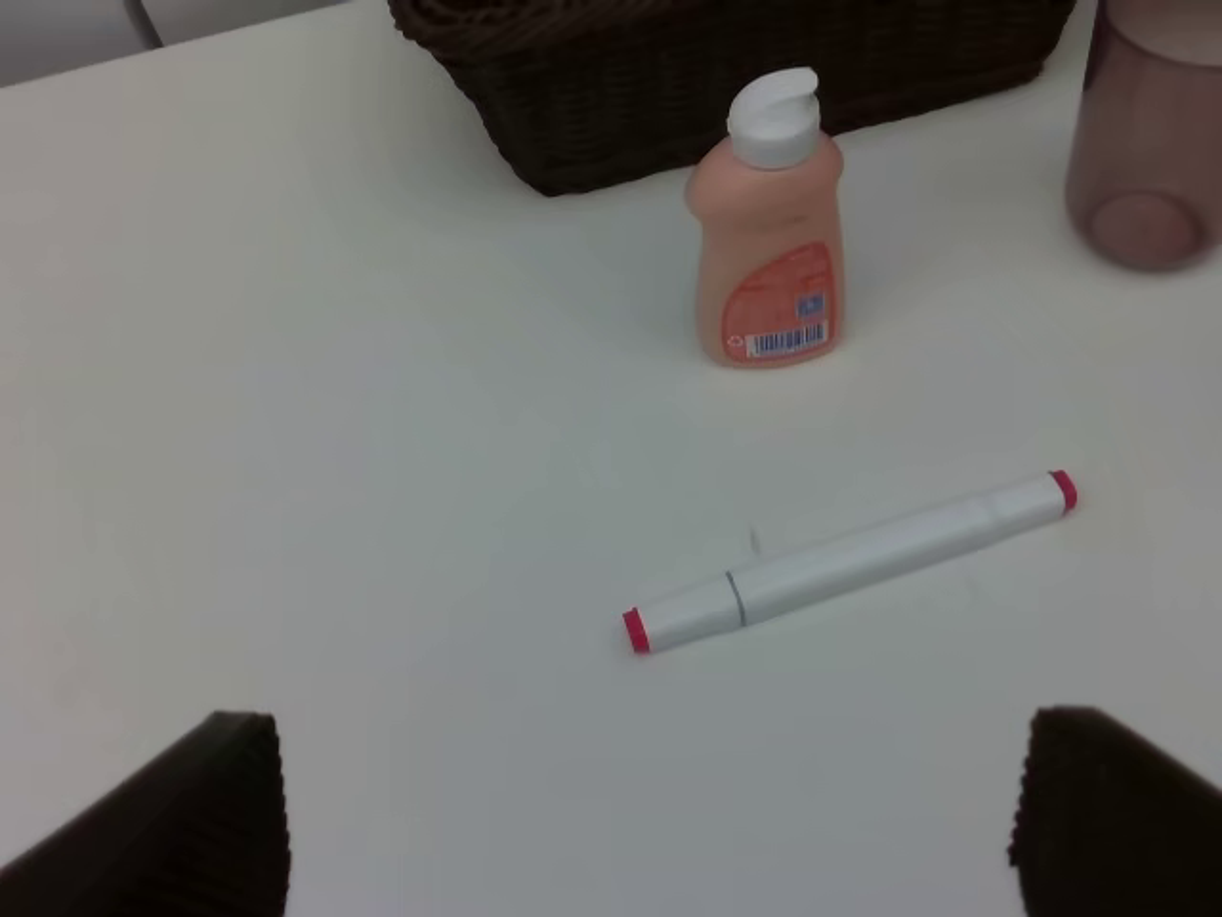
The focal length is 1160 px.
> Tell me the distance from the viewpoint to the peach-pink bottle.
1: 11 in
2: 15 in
2
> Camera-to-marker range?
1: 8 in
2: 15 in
2
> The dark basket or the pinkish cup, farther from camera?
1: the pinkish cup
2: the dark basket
2
